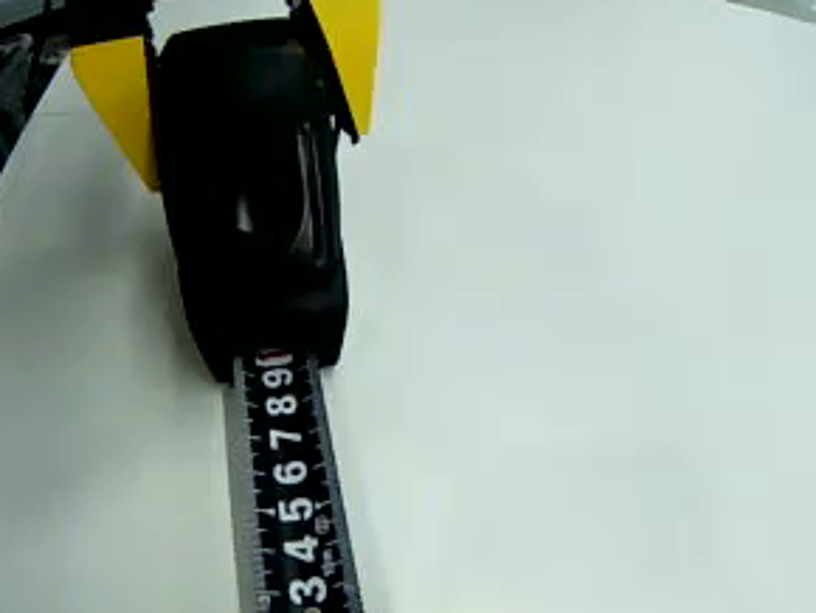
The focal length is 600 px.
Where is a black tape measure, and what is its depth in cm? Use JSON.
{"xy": [299, 577], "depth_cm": 12.2}
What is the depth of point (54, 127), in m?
0.292
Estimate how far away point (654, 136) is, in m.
0.258
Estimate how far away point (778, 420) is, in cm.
15.3
